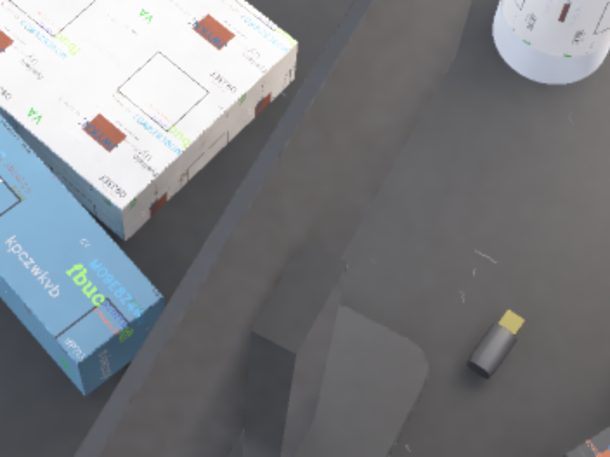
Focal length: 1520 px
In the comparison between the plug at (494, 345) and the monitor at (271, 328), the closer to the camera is the monitor.
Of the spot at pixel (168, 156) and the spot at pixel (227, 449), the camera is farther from the spot at pixel (168, 156).
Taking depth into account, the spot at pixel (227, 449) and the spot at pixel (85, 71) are 31.1 cm apart.
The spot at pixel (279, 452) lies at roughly 89.6 cm from the camera.
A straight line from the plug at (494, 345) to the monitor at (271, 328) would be 32.0 cm long.
